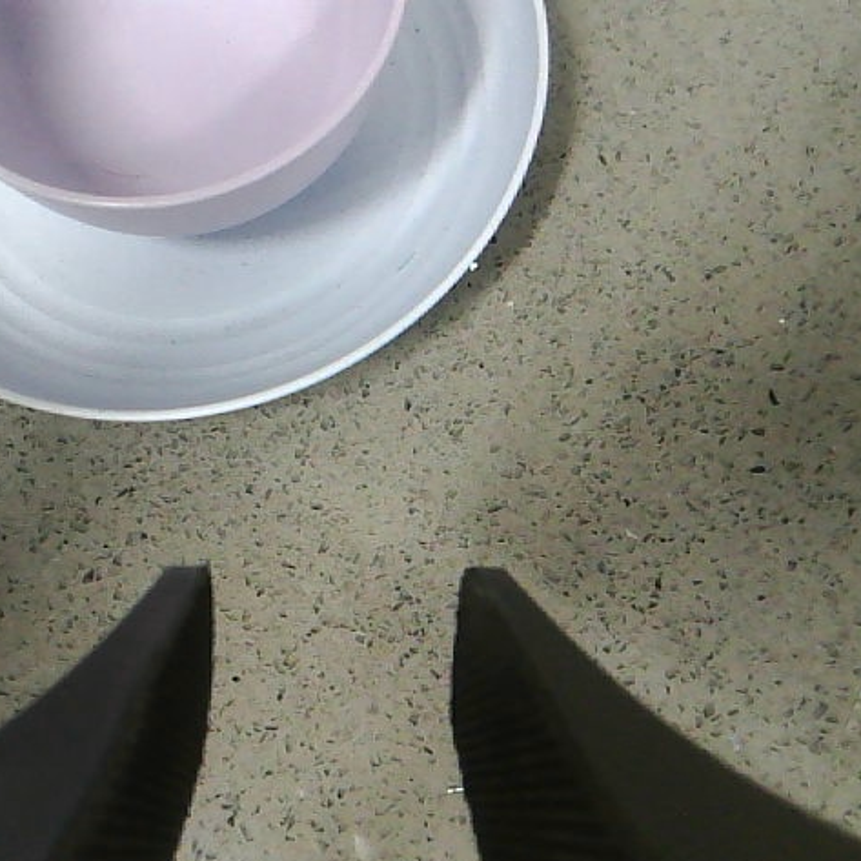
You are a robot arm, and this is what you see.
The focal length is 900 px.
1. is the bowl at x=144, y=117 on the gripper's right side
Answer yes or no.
no
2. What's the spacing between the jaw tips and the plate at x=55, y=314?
0.176 m
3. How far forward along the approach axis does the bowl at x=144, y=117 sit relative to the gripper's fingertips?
0.197 m
